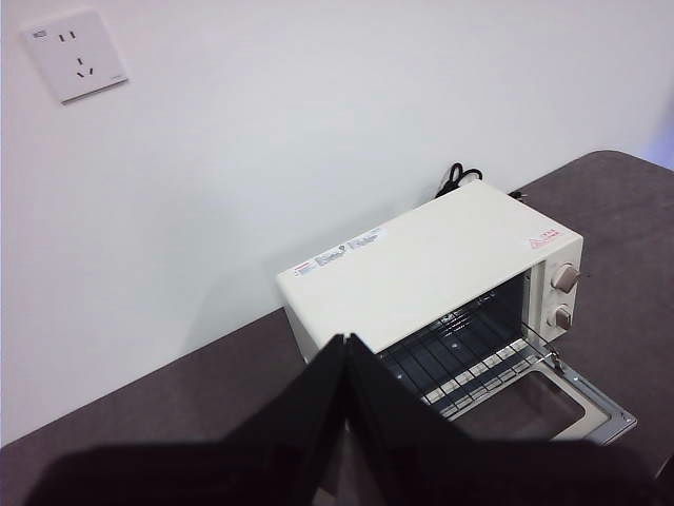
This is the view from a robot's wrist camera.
How far is the surface at (602, 214) located from the surface at (272, 291) (cm)? Digits only.

66.5

How far is the surface at (539, 271) located from the surface at (30, 163) (cm)? Digits only.

66.7

How far is the surface at (641, 213) located from the surface at (231, 100) (cm)? Digits only.

78.6

From the camera's point of view, which is nearer: the surface at (30, 163) or the surface at (272, 291)?

surface at (30, 163)

More than 200 cm between the camera and the surface at (602, 214)?

Nope

